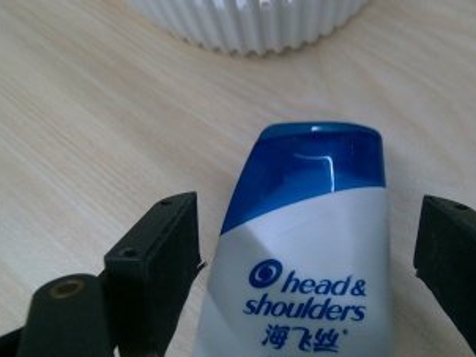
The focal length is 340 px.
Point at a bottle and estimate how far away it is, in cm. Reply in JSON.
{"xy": [295, 313], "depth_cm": 9.2}
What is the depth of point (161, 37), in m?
0.156
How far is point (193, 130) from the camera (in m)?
0.144
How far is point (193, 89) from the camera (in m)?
0.148
